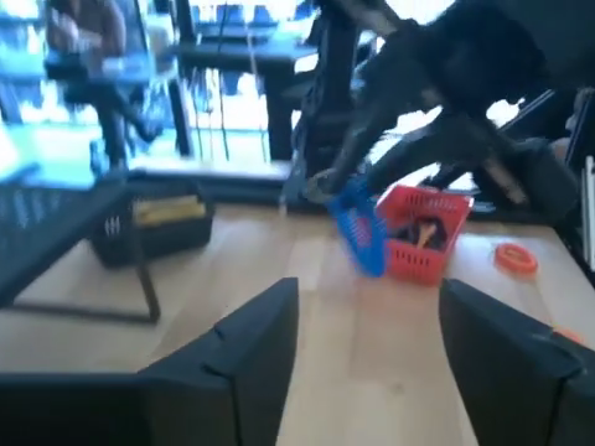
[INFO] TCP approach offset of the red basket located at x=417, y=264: 320 millimetres
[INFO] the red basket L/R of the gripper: right
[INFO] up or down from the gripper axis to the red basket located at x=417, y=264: down
